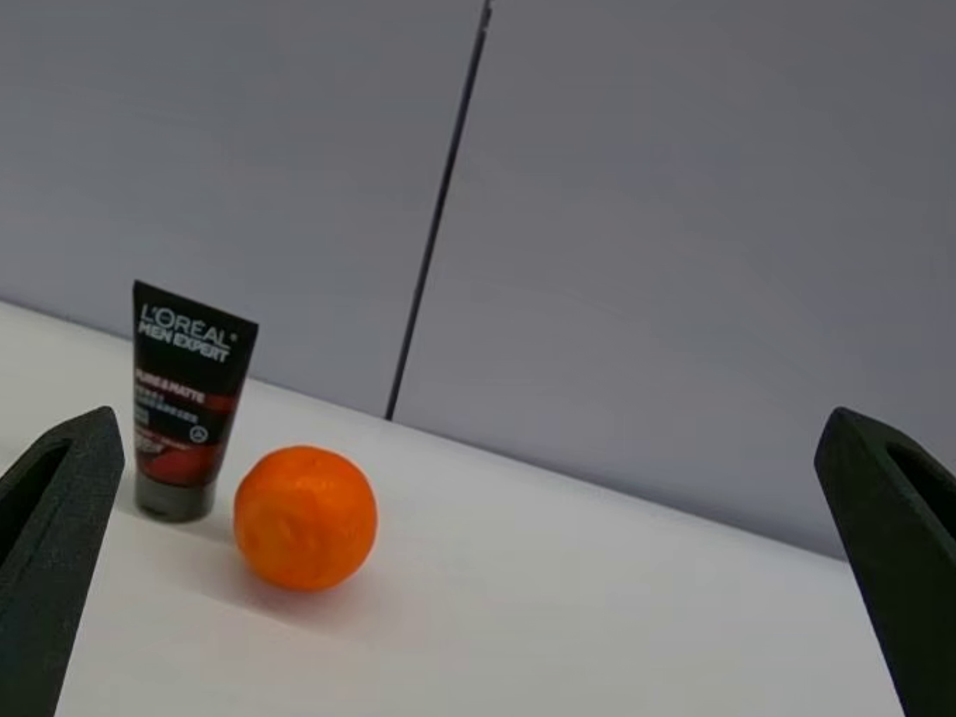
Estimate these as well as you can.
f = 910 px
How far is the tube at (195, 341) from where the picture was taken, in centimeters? About 45.6 cm
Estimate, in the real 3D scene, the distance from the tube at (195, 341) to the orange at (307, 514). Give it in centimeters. About 10.5 cm
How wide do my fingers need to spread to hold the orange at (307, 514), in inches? About 2.8 in
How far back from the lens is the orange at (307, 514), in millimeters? About 439 mm
